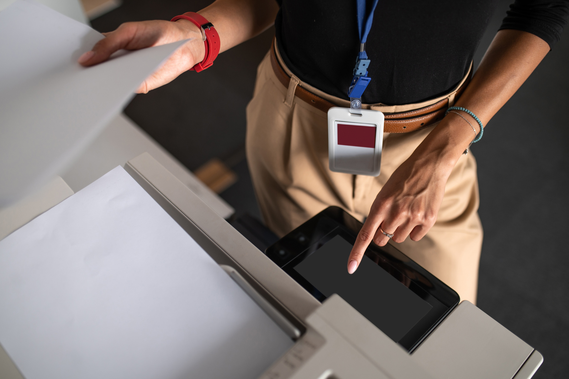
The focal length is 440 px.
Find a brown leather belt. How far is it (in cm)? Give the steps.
Pixel: (390, 118)
Endpoints: (279, 81), (441, 118)
Size in pixels = sqrt((441 - 279)**2 + (118 - 81)**2) = 166 px
True size ~ 24.0 cm
Distance = focal length * true size / size in pixels = 440 * 24.0 / 166 = 63.6 cm
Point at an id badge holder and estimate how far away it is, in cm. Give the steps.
Pixel: (355, 141)
Endpoints: (349, 108), (360, 174)
Size in pixels = sqrt((360 - 349)**2 + (174 - 108)**2) = 67 px
True size ~ 9.8 cm
Distance = focal length * true size / size in pixels = 440 * 9.8 / 67 = 64.4 cm
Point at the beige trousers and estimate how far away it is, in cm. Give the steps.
Pixel: (321, 187)
Endpoints: (247, 125), (479, 250)
Size in pixels = sqrt((479 - 247)**2 + (250 - 125)**2) = 264 px
True size ~ 43.8 cm
Distance = focal length * true size / size in pixels = 440 * 43.8 / 264 = 73.0 cm
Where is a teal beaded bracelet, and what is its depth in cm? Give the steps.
Pixel: (473, 116)
Endpoints: (455, 106), (482, 134)
Size in pixels = sqrt((482 - 455)**2 + (134 - 106)**2) = 39 px
True size ~ 5.4 cm
Distance = focal length * true size / size in pixels = 440 * 5.4 / 39 = 60.9 cm
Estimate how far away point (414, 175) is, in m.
0.57
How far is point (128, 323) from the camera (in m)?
0.43
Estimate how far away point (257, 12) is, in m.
0.70
